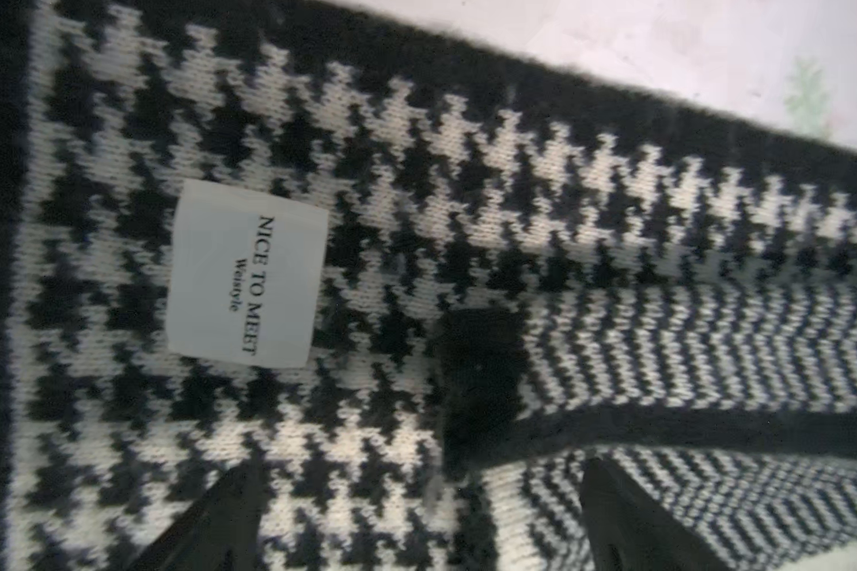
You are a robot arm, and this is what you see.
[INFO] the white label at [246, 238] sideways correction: left by 51 millimetres
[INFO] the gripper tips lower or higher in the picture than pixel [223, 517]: higher
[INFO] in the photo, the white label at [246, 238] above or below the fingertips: above
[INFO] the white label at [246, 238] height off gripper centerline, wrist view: up by 39 millimetres
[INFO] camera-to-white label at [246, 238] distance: 113 millimetres
